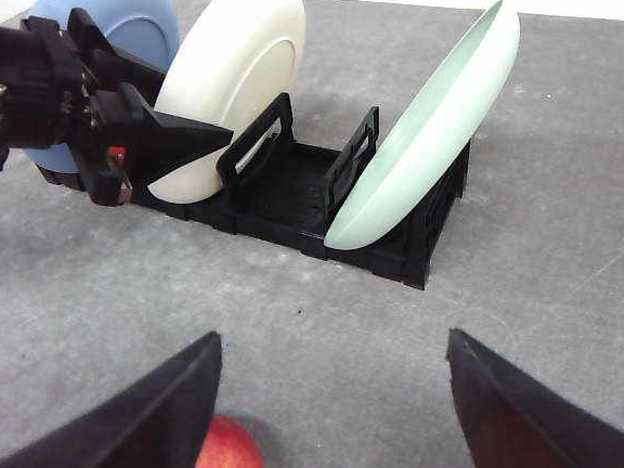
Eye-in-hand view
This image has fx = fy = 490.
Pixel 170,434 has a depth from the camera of 9.5 cm.
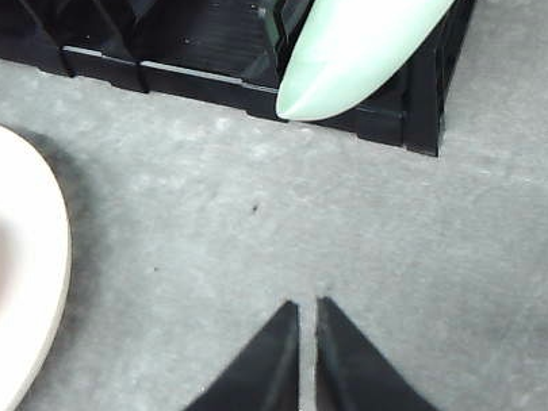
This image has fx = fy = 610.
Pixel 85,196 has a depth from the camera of 32.9 cm.
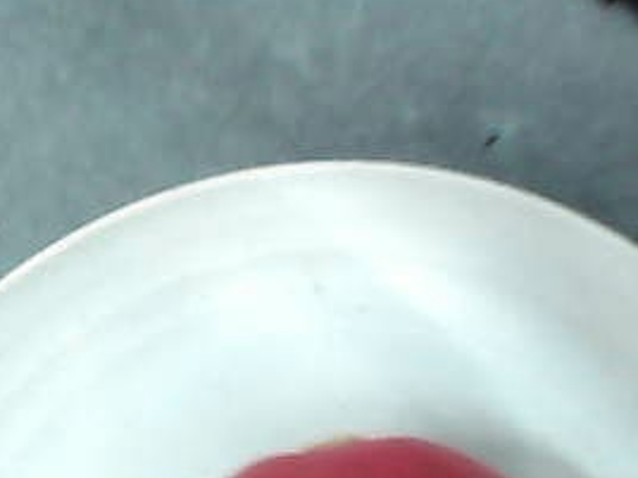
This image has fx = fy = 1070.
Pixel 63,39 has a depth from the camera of 27.8 cm.
